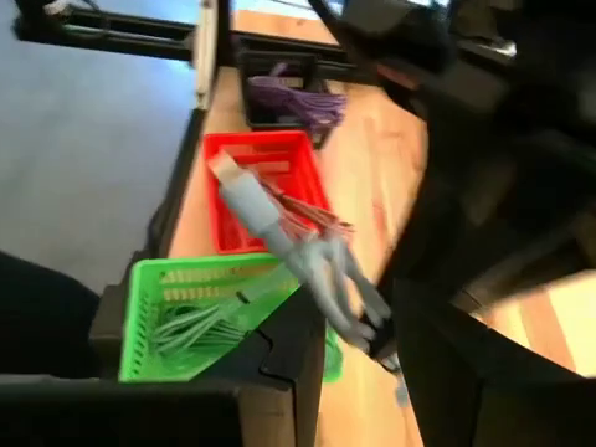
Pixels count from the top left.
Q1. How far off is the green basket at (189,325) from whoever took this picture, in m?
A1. 0.341 meters from the camera.

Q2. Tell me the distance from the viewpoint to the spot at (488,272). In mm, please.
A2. I'd estimate 113 millimeters.

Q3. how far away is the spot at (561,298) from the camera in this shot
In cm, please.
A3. Looks like 42.0 centimeters.

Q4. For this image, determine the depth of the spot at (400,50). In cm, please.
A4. Somewhere near 14.1 centimeters.

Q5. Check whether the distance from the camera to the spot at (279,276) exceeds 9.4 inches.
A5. Yes

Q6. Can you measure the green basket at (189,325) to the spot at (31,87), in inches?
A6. approx 77.7 inches

